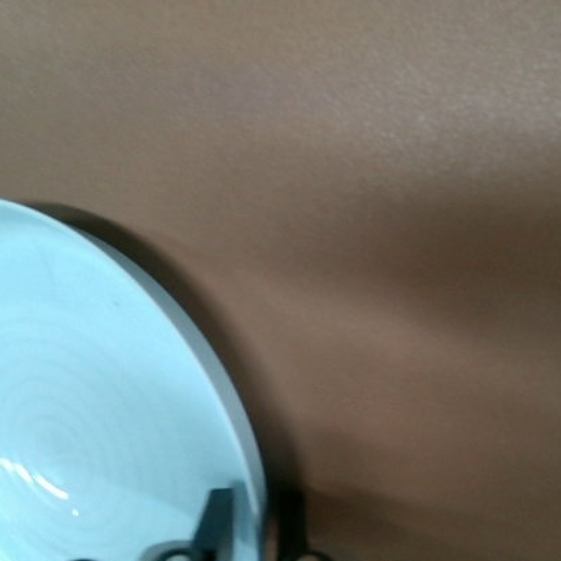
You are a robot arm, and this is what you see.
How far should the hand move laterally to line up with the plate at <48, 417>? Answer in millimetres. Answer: Left: 72mm.
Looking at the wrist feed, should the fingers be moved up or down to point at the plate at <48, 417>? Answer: Up.
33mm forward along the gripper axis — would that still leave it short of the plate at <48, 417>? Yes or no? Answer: No.
